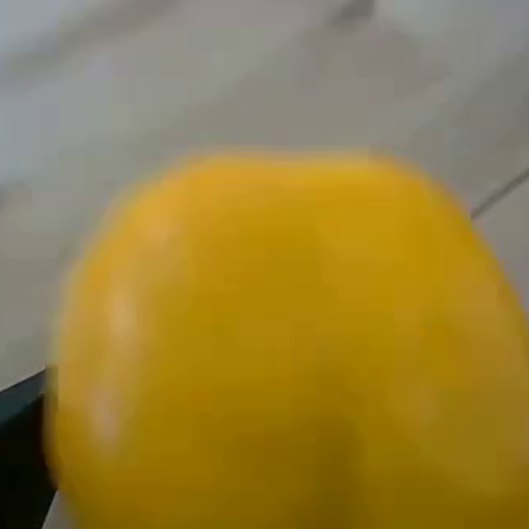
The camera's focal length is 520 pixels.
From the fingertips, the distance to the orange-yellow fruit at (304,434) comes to 4.7 centimetres.
